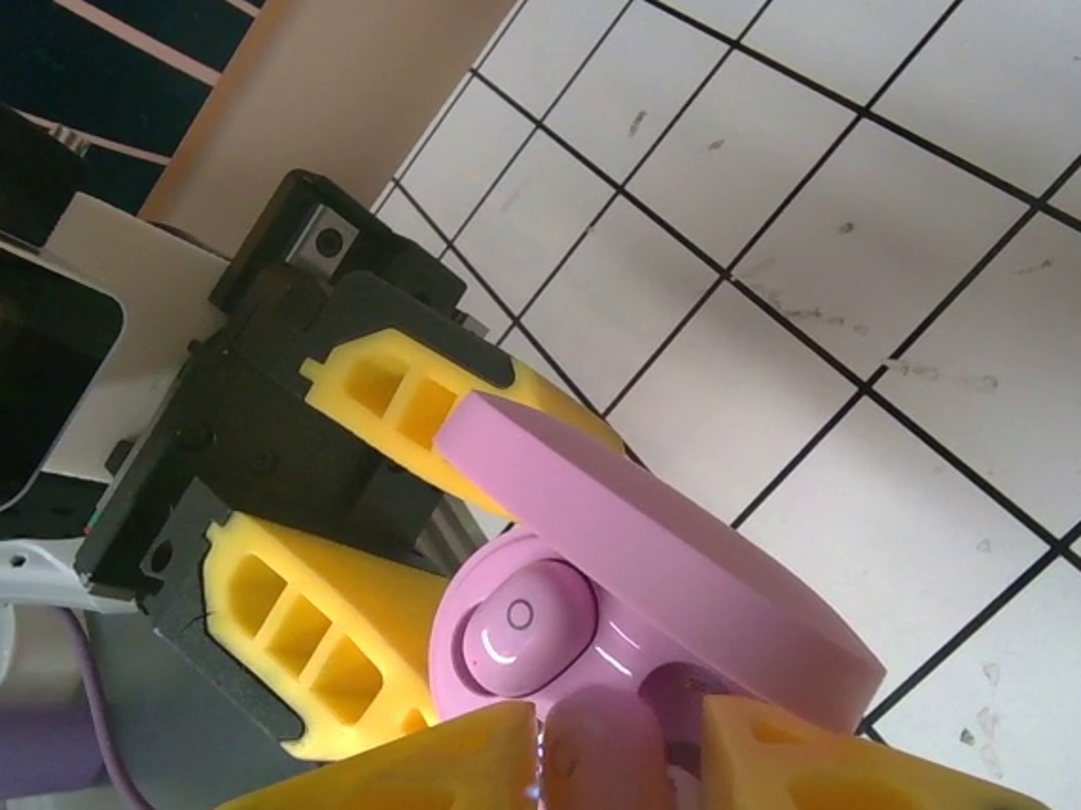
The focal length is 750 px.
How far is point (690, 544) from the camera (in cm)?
7.8
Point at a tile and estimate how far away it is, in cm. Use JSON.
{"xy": [1066, 364], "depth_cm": 28.5}
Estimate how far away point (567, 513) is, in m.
0.078
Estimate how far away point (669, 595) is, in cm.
7.8
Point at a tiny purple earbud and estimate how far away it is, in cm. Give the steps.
Position in the image: (536, 623)
Opposite edges: (494, 593), (567, 666)
Size in the image = sqrt((567 - 494)^2 + (666 - 593)^2) = 103 px
Actual size: about 1.5 cm
Depth = focal length * actual size / size in the image = 750 * 1.5 / 103 = 10.9 cm
